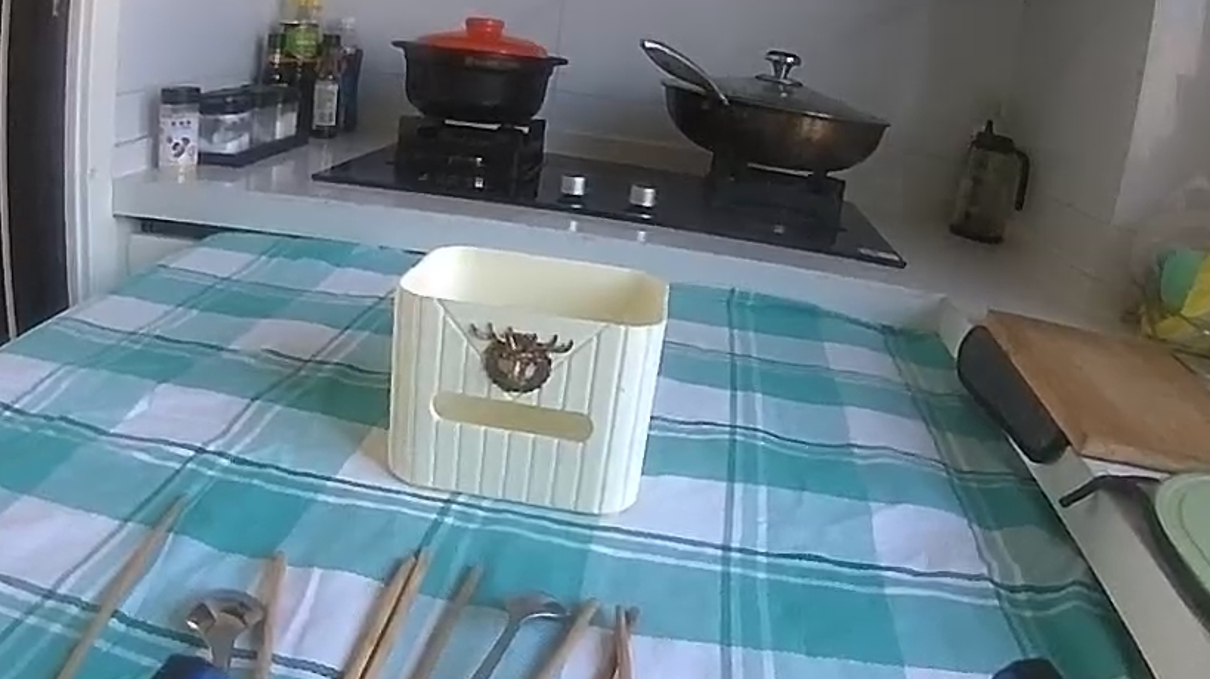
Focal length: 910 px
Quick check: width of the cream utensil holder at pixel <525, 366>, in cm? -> 15.7
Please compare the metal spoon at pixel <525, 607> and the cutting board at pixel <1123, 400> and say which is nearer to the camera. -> metal spoon
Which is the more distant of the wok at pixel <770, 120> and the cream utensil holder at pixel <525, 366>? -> wok
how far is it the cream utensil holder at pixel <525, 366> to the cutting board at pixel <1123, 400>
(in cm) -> 49.1
